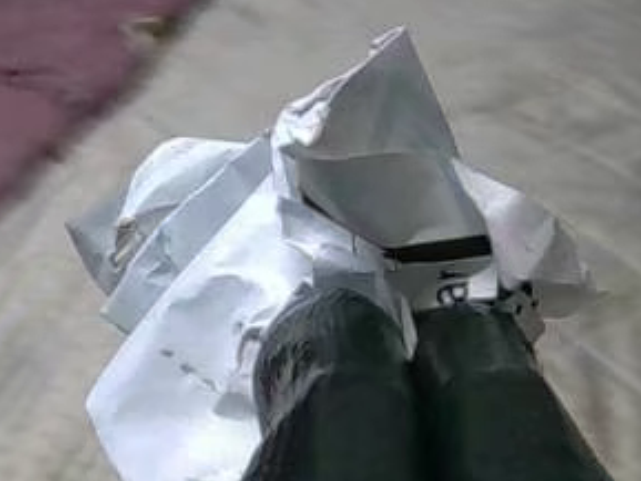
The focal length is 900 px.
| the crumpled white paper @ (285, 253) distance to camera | 10 centimeters |
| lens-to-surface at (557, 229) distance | 11 centimeters |
